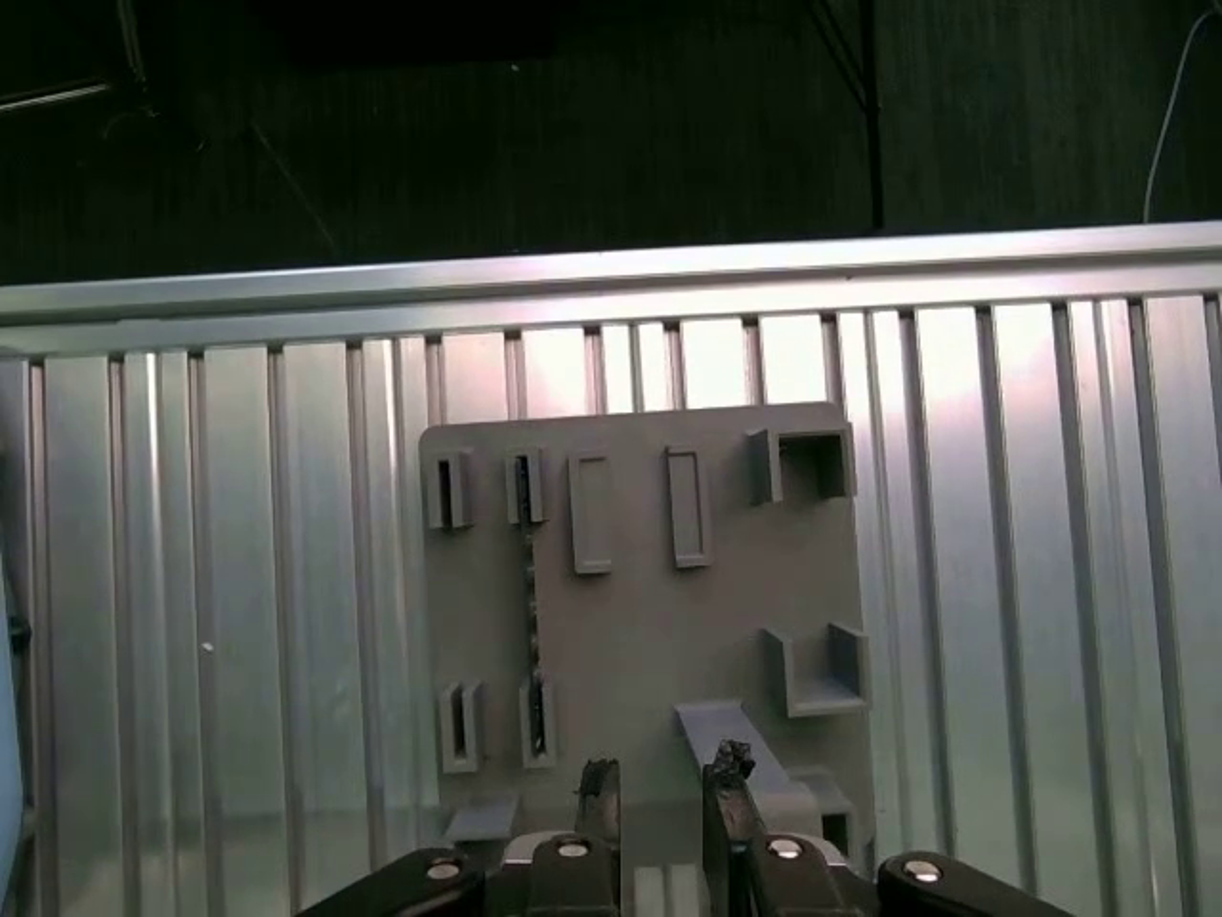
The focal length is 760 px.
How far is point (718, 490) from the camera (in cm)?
36.7
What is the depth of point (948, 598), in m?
0.374
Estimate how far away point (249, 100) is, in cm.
119.4
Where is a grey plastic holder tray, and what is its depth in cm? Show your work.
Pixel: (694, 530)
Endpoints: (635, 416), (661, 862)
Size in the image = √((661 - 635)² + (862 - 416)²) = 447 px
Actual size ≈ 21.5 cm
Distance from the camera = focal length · actual size / size in the image = 760 · 21.5 / 447 = 36.6 cm
